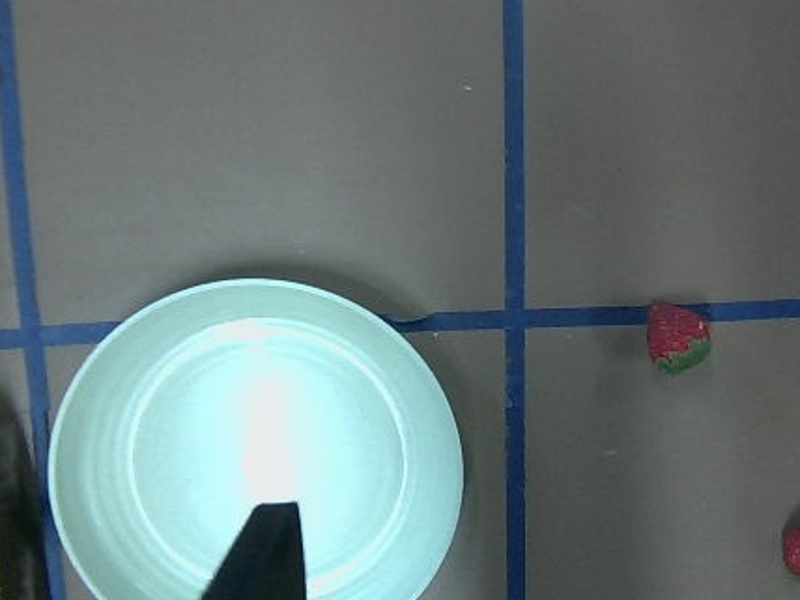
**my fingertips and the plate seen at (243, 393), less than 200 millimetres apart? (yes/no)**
No

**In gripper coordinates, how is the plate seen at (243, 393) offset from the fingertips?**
Left 146 millimetres / down 59 millimetres / forward 267 millimetres

